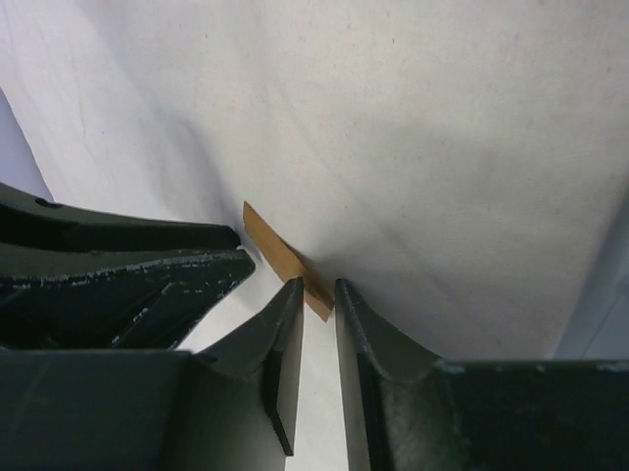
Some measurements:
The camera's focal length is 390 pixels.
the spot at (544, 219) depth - 8.3 centimetres
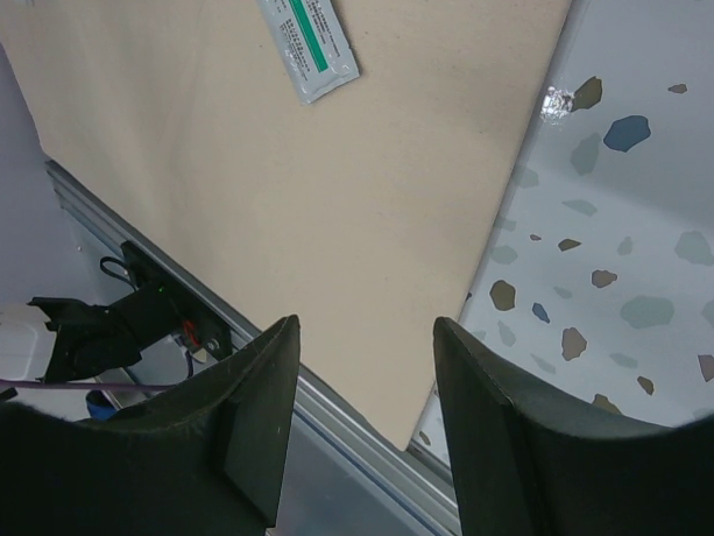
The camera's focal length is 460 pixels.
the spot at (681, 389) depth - 19.5 centimetres
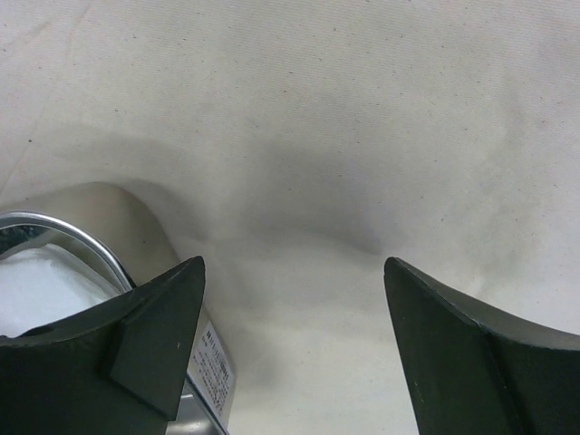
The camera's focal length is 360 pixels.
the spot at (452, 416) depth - 8.5 centimetres
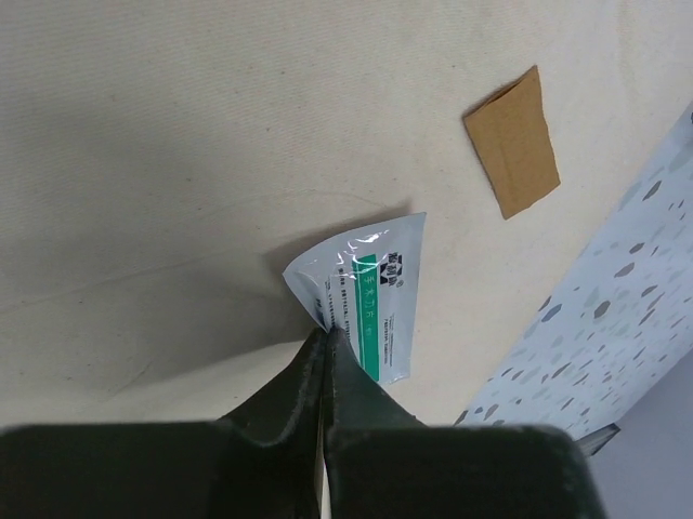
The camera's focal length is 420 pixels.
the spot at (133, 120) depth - 8.2 centimetres
